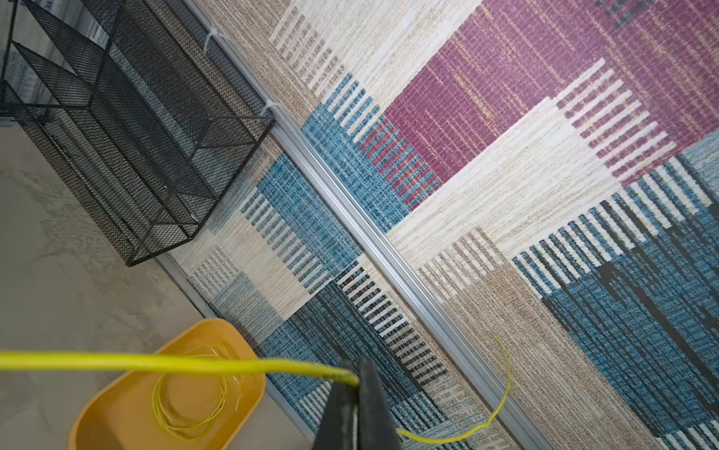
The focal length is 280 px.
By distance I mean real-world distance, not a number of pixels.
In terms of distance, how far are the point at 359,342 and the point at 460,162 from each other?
353mm

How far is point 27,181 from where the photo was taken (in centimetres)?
47.8

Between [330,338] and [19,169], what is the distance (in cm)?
61.2

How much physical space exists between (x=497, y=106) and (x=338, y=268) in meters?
0.342

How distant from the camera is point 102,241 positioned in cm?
51.0

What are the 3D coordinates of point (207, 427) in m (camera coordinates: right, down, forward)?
(-0.245, 0.304, 0.461)

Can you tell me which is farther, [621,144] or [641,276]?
[641,276]

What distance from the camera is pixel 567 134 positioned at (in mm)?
355

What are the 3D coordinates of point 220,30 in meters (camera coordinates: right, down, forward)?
(-0.225, -0.295, 0.450)

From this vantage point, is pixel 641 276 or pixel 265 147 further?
pixel 265 147

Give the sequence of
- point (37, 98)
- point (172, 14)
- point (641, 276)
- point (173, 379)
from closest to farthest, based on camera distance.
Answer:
point (641, 276) → point (172, 14) → point (173, 379) → point (37, 98)

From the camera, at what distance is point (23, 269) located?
410 mm

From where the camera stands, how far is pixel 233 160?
1.669 feet

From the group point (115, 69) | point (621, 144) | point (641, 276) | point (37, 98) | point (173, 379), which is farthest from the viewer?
point (37, 98)

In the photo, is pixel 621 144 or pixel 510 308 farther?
pixel 510 308

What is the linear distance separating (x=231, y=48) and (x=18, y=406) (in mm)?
512

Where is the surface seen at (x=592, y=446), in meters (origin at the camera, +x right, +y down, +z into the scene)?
(0.368, 0.327, 0.463)

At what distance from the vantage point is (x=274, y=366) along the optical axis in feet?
0.427

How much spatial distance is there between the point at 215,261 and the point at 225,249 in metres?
0.038

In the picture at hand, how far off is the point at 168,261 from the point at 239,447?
0.356m

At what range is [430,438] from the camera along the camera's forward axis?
1.822 feet

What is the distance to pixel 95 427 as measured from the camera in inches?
14.55

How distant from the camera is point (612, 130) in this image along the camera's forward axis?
34.1cm
